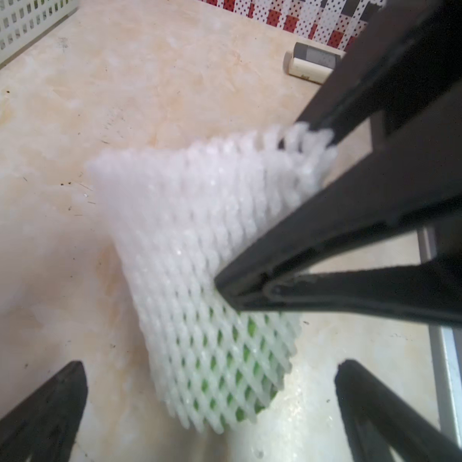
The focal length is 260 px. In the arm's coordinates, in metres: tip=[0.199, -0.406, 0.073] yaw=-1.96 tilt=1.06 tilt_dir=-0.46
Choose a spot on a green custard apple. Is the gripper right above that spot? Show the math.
Green custard apple: pixel (233, 360)
Where the gripper would land: (211, 375)
Error right in the picture: about 0.008 m
Error up in the picture: about 0.004 m
Picture right, in the arm's axes = (cos(yaw), sin(yaw)) = (cos(-1.96), sin(-1.96)) = (-0.379, -0.925)
Picture up, in the arm's axes = (-sin(yaw), cos(yaw)) = (0.925, -0.379)
Move = error right * picture right + error up * picture up = 0.008 * (-0.379, -0.925) + 0.004 * (0.925, -0.379) = (0.001, -0.009) m
Goal = tip + move = (0.199, -0.406) + (0.001, -0.009) = (0.200, -0.415) m
Distance to move = sqrt(0.001^2 + (-0.009)^2) = 0.009 m
Lined up (within 0.02 m)? 0.009 < 0.02, so yes
